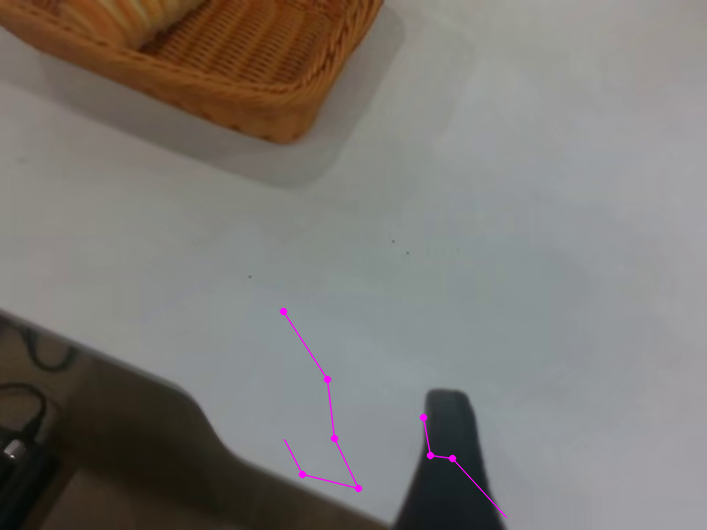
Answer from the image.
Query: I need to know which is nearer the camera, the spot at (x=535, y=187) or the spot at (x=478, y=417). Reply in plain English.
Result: Of the spot at (x=535, y=187) and the spot at (x=478, y=417), the lower depth value goes to the spot at (x=478, y=417).
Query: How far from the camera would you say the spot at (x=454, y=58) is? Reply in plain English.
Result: From the viewpoint of this photo, the spot at (x=454, y=58) is 54.9 centimeters away.
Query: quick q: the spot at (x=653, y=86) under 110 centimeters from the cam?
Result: Yes
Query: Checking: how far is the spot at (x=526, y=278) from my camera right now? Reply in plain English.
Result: In camera coordinates, the spot at (x=526, y=278) has a depth of 46.8 centimeters.
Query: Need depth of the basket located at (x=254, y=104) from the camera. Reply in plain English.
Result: From where the picture was taken, the basket located at (x=254, y=104) is about 40.8 centimeters away.
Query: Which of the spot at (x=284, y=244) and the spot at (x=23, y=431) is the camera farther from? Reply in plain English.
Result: From the camera's viewpoint, the farther of the spot at (x=284, y=244) and the spot at (x=23, y=431) is the spot at (x=23, y=431).
